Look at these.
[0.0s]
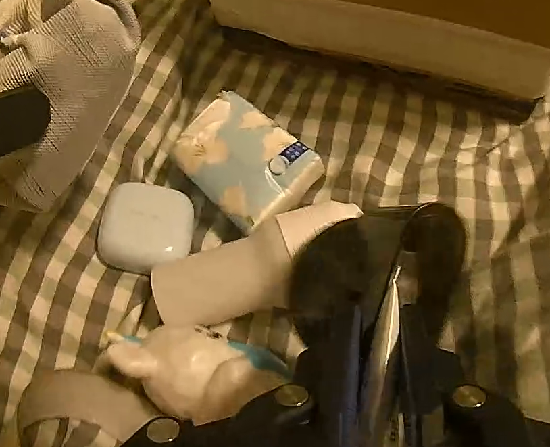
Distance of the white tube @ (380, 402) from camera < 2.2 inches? no
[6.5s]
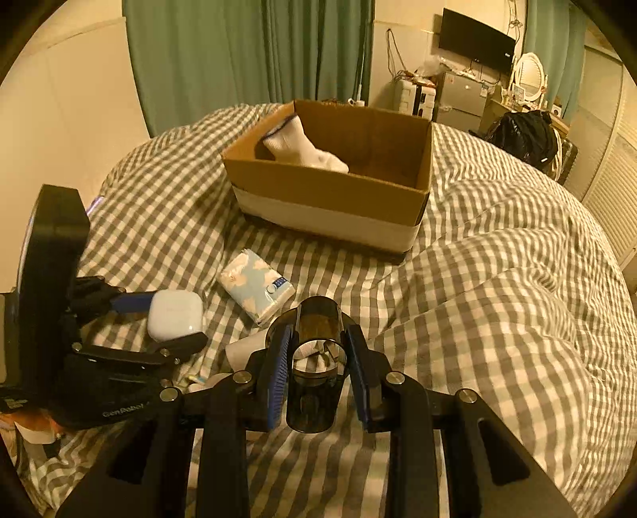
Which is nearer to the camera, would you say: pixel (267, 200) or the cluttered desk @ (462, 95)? pixel (267, 200)
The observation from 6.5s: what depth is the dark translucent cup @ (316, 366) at approx. 3.7 inches
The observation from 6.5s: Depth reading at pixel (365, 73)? approx. 64.9 inches
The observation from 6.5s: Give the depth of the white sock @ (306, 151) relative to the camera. approx. 11.3 inches
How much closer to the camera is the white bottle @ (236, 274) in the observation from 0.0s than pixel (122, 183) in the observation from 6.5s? 2.4 inches
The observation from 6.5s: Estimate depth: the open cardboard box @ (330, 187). approx. 8.6 inches
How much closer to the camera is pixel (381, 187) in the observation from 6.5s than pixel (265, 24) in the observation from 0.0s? 1.3 inches
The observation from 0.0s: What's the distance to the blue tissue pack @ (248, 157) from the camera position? approx. 8.0 inches
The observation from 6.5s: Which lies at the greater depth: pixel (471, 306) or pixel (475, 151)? pixel (475, 151)
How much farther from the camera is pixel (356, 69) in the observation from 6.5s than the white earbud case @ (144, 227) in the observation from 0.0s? 58.0 inches
